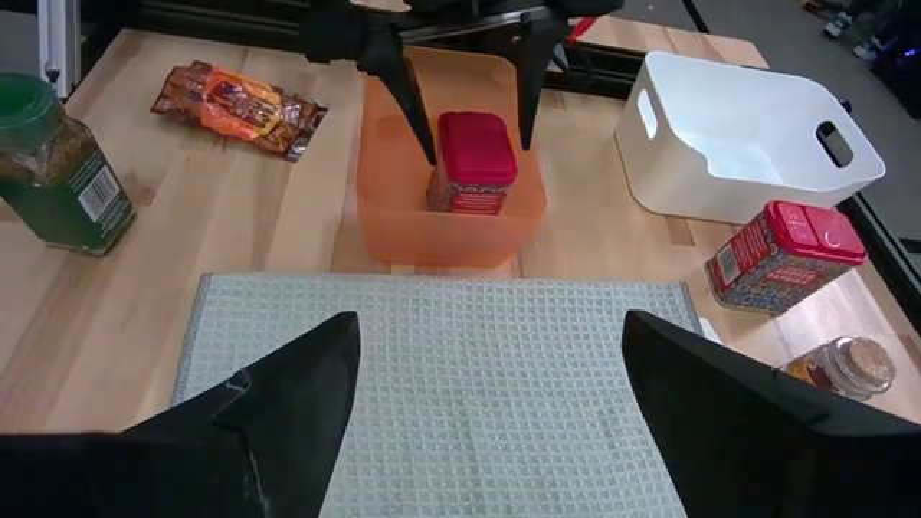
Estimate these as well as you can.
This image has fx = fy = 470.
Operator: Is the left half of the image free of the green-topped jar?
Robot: No
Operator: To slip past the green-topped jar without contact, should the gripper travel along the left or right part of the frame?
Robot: Right
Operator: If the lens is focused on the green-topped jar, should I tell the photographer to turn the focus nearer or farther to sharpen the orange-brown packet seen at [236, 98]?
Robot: Farther
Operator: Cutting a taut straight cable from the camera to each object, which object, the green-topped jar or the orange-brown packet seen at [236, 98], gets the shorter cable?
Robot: The green-topped jar
